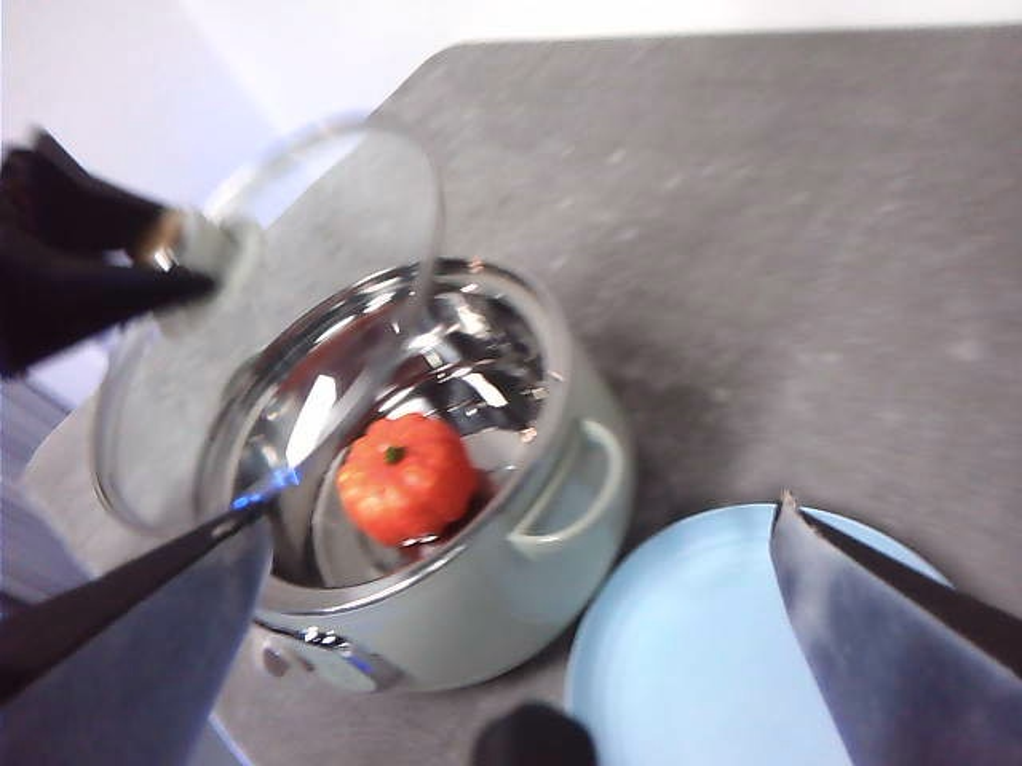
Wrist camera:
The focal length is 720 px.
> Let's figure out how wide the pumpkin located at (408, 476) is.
7.8 cm
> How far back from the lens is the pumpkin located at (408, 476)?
40.0 cm
